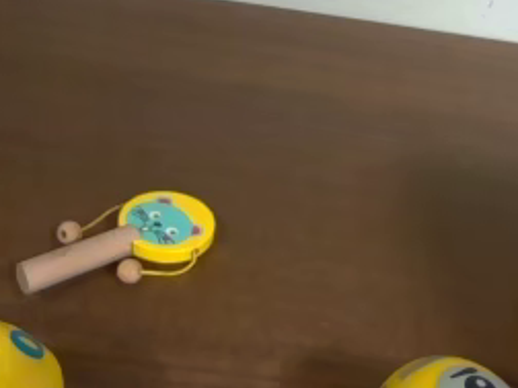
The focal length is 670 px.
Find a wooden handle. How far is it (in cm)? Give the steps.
Location: (70, 261)
Edge pixels: (20, 279), (137, 237)
Size in the image = √((137 - 20)² + (279 - 237)²) = 124 px
True size ≈ 5.7 cm
Depth = focal length × true size / size in the image = 670 × 5.7 / 124 = 30.8 cm
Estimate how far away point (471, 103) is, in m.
0.51
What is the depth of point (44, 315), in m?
0.30
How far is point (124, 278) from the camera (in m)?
0.32
